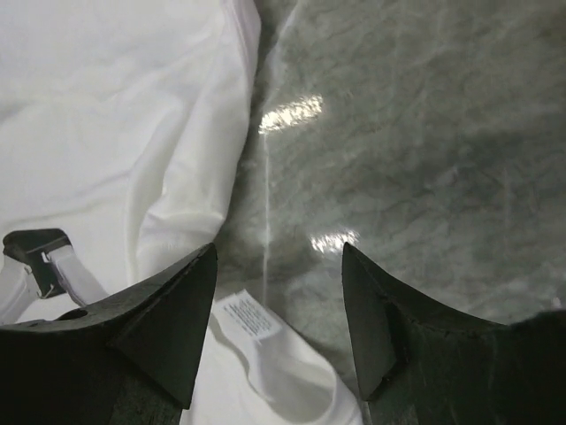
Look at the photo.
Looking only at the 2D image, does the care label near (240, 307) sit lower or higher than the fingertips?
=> The care label near (240, 307) is lower in the 2D image.
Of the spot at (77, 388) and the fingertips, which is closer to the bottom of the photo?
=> The spot at (77, 388) is nearer the bottom of the photo than the fingertips.
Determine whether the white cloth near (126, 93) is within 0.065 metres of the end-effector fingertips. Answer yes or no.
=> No
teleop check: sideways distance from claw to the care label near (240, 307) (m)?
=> My estimate is 0.020 metres to the left.
